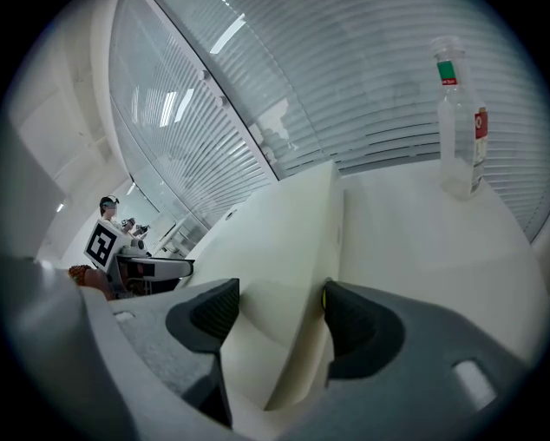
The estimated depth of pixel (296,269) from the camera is 3.7 in.
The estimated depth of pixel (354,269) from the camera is 5.7 in.
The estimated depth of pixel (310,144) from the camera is 12.2 in.
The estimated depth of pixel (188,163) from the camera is 24.5 in.
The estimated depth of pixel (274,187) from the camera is 8.2 in.
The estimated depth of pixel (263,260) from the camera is 4.4 in.
